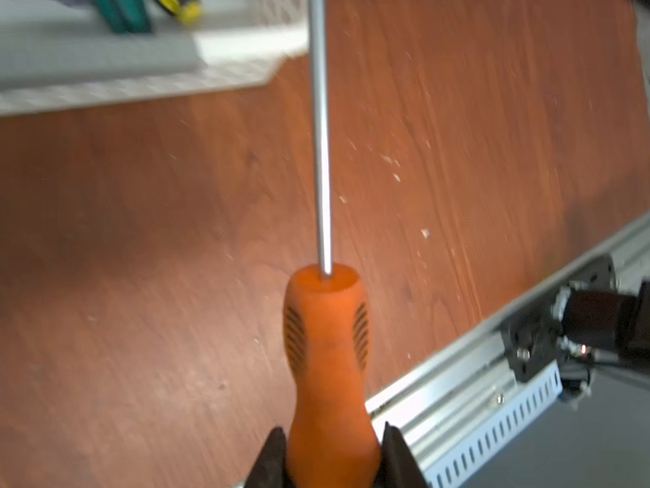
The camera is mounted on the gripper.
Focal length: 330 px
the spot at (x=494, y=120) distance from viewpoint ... 33.9cm
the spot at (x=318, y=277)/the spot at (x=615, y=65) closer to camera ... the spot at (x=318, y=277)
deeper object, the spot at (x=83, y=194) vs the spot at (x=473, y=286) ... the spot at (x=473, y=286)
